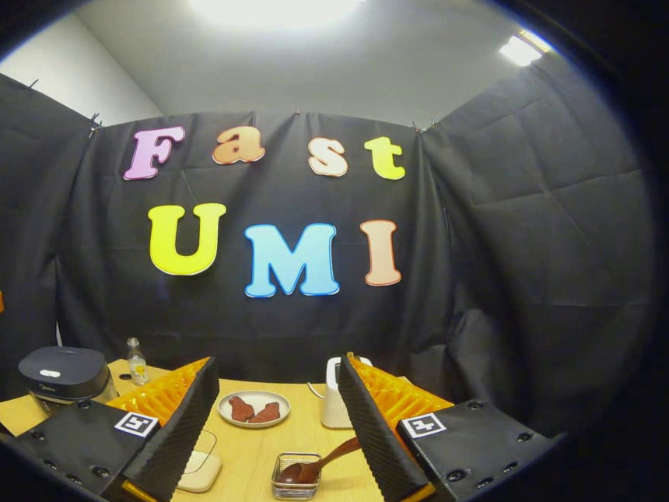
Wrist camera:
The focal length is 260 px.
Estimate how far from the lens the point at (x=364, y=201) is. (Unit: inches) Leave out the unit.

42.8

Compare the depth of the point at (x=388, y=90) and the point at (x=254, y=344). Which is farther?

point at (x=388, y=90)

Using depth, how far is the point at (x=251, y=434) from the point at (x=225, y=94)? (Unit: inches) Leave out the unit.

119.9

From the camera's point of view, is the point at (x=366, y=312) or the point at (x=465, y=349) farther away?

point at (x=366, y=312)

Find the depth of the point at (x=225, y=94). (Unit: inches) Leave out the unit.

78.9

What's the depth to the point at (x=251, y=434)? (Unit: inches) Leave out the unit.

16.5

